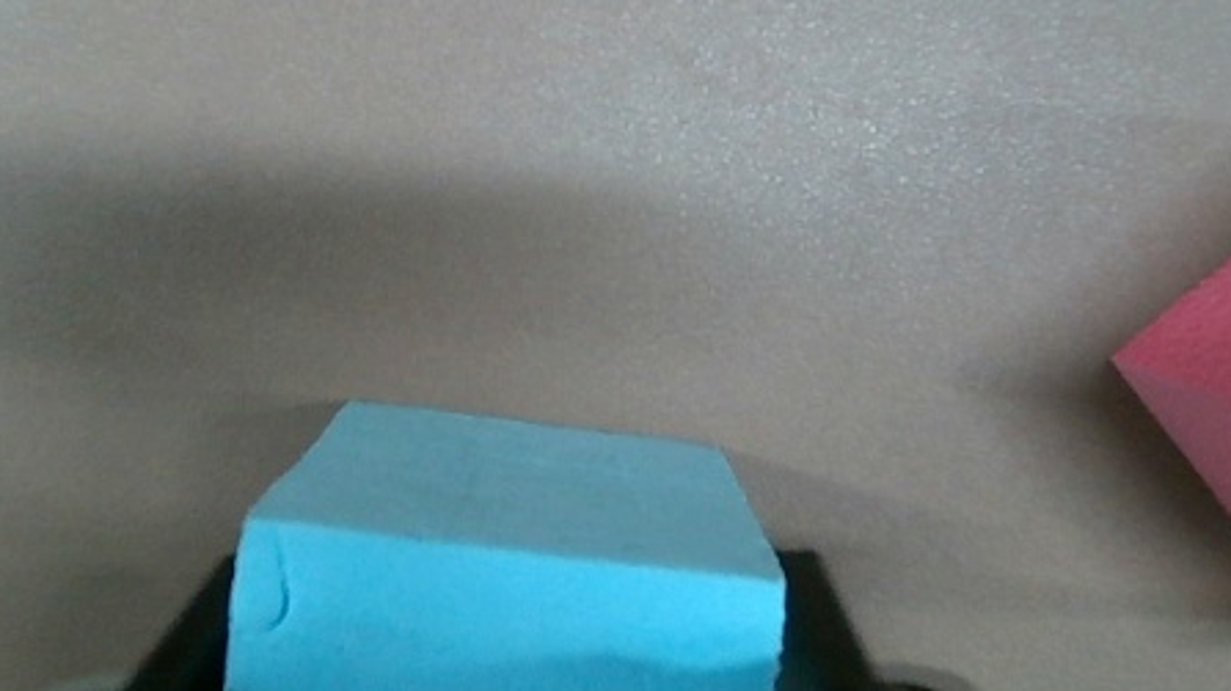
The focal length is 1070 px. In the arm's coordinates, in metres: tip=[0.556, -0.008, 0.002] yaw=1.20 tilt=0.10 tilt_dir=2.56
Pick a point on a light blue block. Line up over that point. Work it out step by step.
Light blue block: at (510, 626)
Going straight down, the gripper lands at: (522, 584)
Error right in the picture ≈ 0.000 m
Error up in the picture ≈ 0.016 m, after correcting for the viewing angle (in raw pixels, the point is below the landing spot)
Picture right, in the arm's axes = (cos(yaw), sin(yaw)) = (cos(1.20), sin(1.20)) = (0.362, 0.932)
Picture up, in the arm's axes = (-sin(yaw), cos(yaw)) = (-0.932, 0.362)
Move = error right × picture right + error up × picture up = 0.000 × (0.362, 0.932) + 0.016 × (-0.932, 0.362) = (-0.015, 0.006) m
Target = tip + move = (0.556, -0.008) + (-0.015, 0.006) = (0.541, -0.002) m
Length of the move = √((-0.015)² + 0.006²) = 0.016 m
Lined up before the move (within 0.02 m)? 0.016 < 0.02, so yes
